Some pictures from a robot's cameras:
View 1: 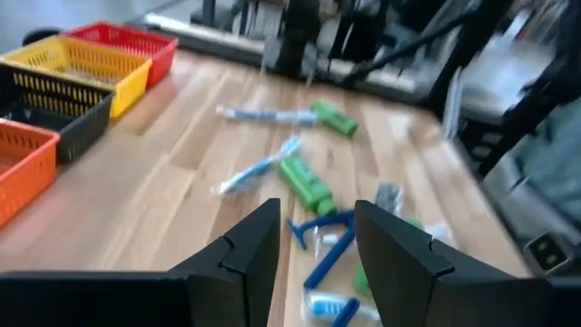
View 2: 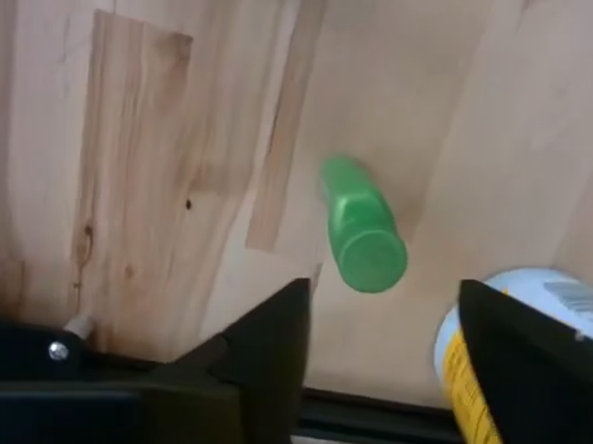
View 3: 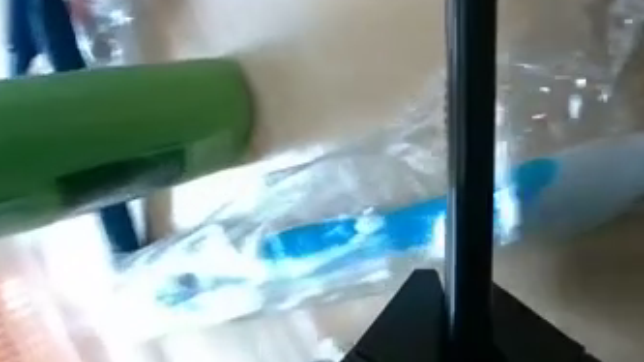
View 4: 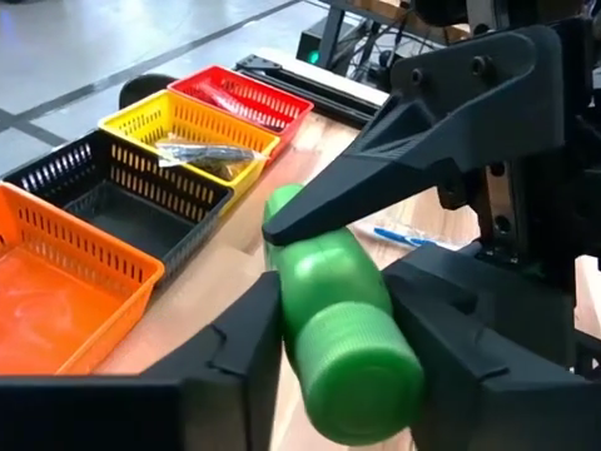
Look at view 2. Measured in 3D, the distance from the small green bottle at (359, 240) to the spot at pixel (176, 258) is 5 inches.
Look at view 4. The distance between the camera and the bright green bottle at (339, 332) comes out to 3 inches.
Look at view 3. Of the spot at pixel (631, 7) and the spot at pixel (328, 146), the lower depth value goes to the spot at pixel (631, 7).
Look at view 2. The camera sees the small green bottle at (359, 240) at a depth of 5 inches.
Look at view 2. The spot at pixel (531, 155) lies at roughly 9 inches from the camera.
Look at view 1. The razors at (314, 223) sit 13 inches from the camera.
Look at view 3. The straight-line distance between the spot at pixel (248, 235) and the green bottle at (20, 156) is 2 inches.
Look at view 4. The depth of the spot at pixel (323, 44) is 61 inches.
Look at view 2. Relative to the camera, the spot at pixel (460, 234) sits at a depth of 9 inches.
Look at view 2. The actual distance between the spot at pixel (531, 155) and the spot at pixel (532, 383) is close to 8 inches.
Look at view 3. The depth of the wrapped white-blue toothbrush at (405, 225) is 4 inches.
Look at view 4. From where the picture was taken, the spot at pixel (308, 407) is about 3 inches away.
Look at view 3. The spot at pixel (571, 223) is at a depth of 3 inches.
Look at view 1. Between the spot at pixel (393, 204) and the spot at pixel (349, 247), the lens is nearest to the spot at pixel (349, 247).
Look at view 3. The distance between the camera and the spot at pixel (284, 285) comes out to 6 inches.
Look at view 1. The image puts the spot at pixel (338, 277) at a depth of 12 inches.
